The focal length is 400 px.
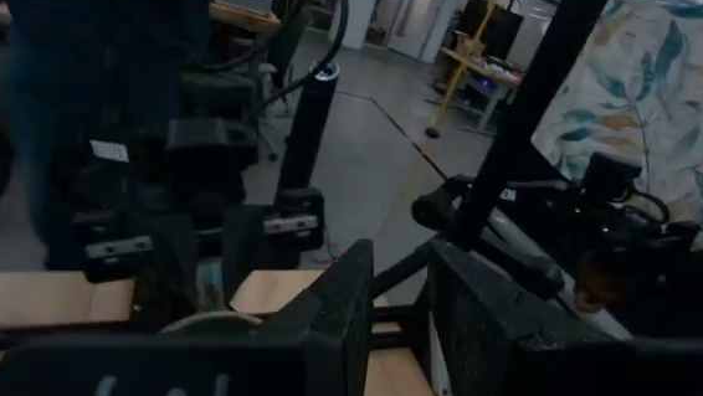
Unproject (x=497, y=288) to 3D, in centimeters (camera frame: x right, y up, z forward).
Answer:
(2.8, -1.7, 7.5)

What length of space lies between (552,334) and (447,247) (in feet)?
0.132

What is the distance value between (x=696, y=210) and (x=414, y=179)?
6.079ft

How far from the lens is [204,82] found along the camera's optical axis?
0.354m

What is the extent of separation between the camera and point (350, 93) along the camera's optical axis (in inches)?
186.66

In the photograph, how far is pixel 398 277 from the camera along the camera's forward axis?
56.8cm

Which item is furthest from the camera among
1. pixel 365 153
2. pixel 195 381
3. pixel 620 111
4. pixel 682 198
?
pixel 365 153

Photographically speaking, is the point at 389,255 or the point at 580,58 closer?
the point at 389,255

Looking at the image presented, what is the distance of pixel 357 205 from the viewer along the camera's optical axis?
266.2cm

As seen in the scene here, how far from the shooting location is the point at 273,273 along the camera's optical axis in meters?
0.743

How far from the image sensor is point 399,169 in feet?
11.195

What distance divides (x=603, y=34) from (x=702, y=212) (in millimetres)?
1274

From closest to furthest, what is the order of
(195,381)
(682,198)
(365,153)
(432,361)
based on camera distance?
(195,381) → (432,361) → (682,198) → (365,153)

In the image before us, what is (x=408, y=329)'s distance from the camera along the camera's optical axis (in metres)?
0.689

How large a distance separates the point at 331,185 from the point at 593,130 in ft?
5.930

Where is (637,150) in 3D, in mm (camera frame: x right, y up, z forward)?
(1771, 292, 2377)

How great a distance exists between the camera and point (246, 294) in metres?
0.680

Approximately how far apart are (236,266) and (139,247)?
8.8 cm

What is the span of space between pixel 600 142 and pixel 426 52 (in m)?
3.882

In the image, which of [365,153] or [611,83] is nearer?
[611,83]

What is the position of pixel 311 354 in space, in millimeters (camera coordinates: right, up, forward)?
(-4, -15, 40)

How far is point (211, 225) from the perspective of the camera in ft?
1.032
